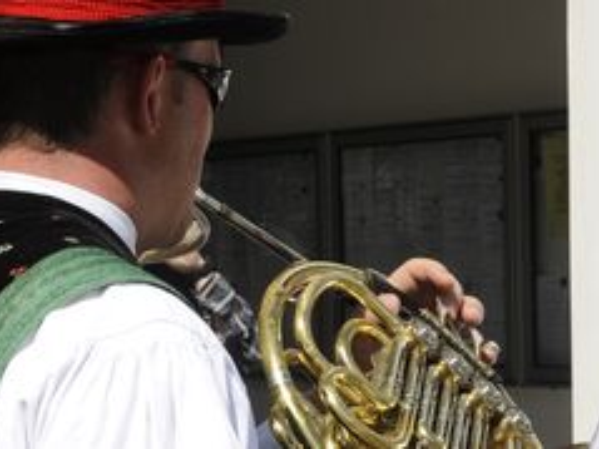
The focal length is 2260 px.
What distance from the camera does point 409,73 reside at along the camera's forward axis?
258 inches

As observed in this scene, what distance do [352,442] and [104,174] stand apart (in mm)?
429

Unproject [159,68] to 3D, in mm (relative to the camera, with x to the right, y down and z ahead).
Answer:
(-129, -143, 2077)

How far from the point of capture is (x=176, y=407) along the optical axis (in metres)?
1.89

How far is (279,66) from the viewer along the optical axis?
705 cm

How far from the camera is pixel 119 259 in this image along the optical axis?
2.01 m

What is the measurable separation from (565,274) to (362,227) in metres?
0.82

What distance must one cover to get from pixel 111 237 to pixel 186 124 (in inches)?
5.2

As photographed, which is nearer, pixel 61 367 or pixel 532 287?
pixel 61 367

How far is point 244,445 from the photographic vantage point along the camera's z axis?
1.93 metres

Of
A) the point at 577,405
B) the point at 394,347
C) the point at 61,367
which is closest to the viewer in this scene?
the point at 61,367

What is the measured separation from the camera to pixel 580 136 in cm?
444

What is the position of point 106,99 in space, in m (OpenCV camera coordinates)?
(-0.18, -0.11, 2.07)

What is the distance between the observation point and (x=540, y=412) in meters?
6.36

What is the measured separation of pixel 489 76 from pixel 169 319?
4.48 m

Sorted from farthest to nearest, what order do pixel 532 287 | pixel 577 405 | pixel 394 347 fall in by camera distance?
pixel 532 287, pixel 577 405, pixel 394 347

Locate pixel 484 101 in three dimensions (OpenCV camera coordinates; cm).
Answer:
(52, -34, 635)

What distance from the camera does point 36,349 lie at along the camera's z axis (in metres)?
1.94

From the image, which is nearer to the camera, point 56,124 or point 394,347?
point 56,124

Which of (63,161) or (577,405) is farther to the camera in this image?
(577,405)

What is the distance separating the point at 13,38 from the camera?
6.74ft

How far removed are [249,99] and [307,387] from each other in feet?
15.2

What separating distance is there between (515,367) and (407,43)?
0.98m
